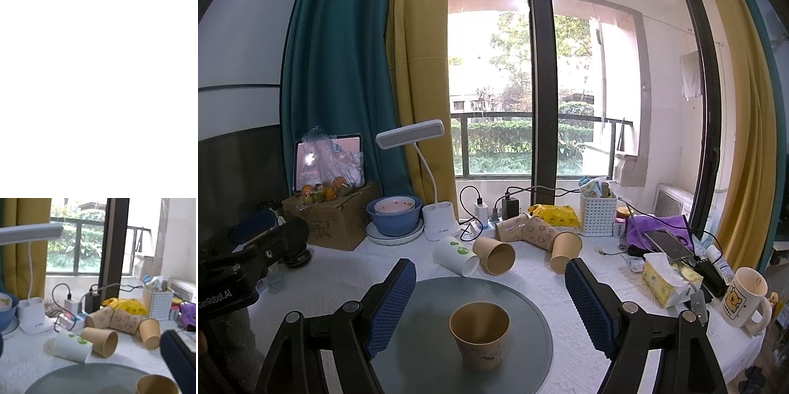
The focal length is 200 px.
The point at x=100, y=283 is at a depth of 810 mm.
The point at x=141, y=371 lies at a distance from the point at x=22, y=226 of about 428 mm.
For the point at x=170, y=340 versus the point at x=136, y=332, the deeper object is the point at x=136, y=332.
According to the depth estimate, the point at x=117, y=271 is 774 mm from the camera.
